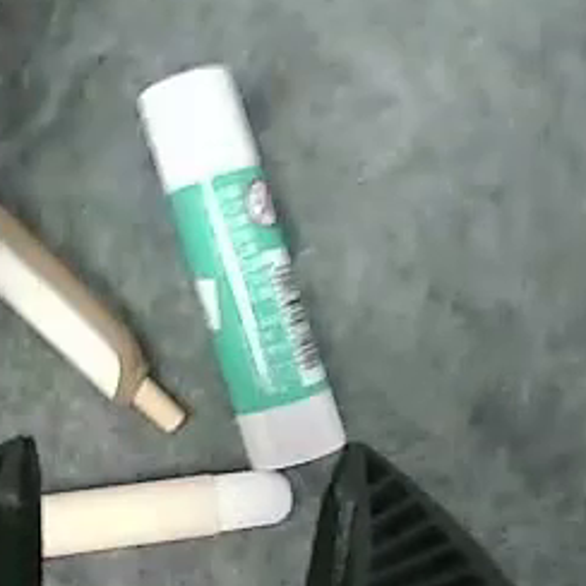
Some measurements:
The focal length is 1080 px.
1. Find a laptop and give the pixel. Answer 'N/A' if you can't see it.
N/A
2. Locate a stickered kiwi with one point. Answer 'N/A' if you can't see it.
N/A
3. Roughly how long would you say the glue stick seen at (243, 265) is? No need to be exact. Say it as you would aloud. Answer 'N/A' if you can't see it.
Three inches
